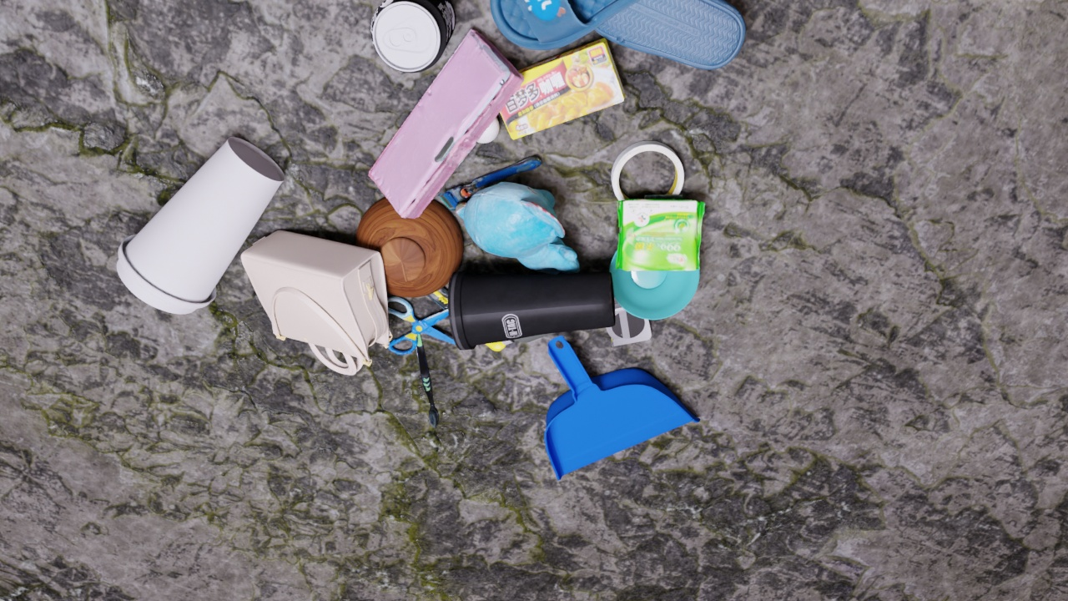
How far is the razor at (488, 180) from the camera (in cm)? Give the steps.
Opposite edges: (443, 203), (537, 155)
Physical span across the view ≈ 13.9 cm
Apparent span = √((537 − 443)² + (203 − 155)²) = 106 px
Focal length ≈ 770 px
Distance = focal length × physical span / apparent span = 770 × 13.9 / 106 = 101.0 cm
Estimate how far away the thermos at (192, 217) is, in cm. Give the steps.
Opposite edges: (139, 299), (277, 164)
Physical span across the view ≈ 24.8 cm
Apparent span = √((277 − 139)² + (299 − 164)²) = 193 px
Distance = focal length × physical span / apparent span = 770 × 24.8 / 193 = 98.9 cm
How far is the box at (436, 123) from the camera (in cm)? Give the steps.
Opposite edges: (498, 51), (385, 198)
Physical span across the view ≈ 22.8 cm
Apparent span = √((498 − 385)² + (198 − 51)²) = 185 px
Distance = focal length × physical span / apparent span = 770 × 22.8 / 185 = 94.9 cm
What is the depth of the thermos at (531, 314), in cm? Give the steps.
Opposite edges: (450, 312), (612, 293)
Physical span across the view ≈ 21.5 cm
Apparent span = √((612 − 450)² + (312 − 293)²) = 163 px
Distance = focal length × physical span / apparent span = 770 × 21.5 / 163 = 101.6 cm
